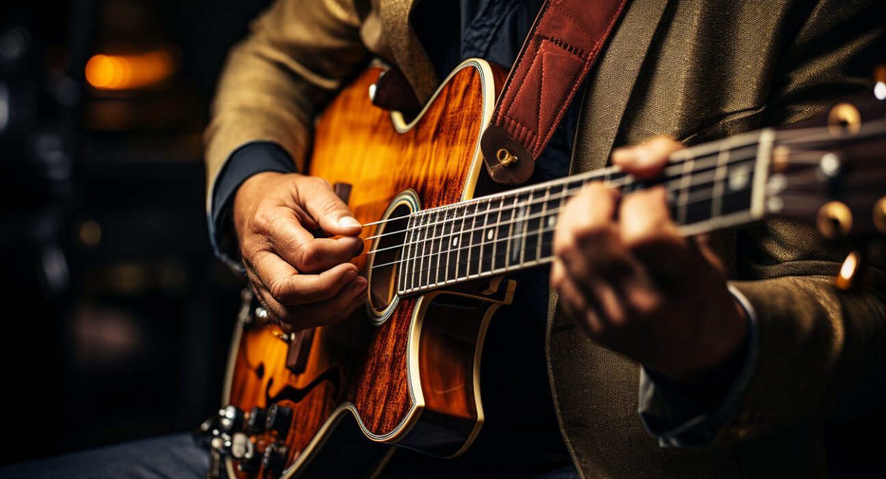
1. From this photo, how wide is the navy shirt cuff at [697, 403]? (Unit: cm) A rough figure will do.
9 cm, roughly.
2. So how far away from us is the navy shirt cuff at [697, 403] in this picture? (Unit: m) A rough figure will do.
I'd estimate 0.70 m.
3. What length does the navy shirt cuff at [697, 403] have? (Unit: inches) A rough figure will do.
I'd guess 5 in.
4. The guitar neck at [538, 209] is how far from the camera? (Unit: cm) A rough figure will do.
Maybe 72 cm.
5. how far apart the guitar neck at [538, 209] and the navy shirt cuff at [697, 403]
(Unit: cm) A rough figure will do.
I get 23 cm.
